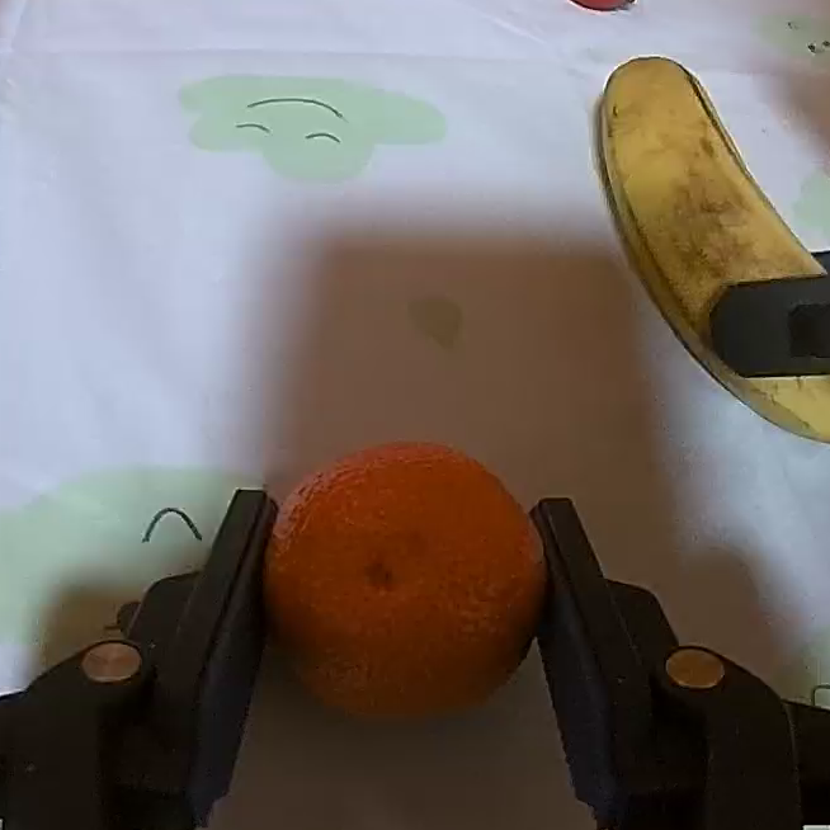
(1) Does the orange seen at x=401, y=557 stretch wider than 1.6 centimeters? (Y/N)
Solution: Y.
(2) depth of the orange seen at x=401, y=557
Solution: Somewhere near 9.3 centimeters.
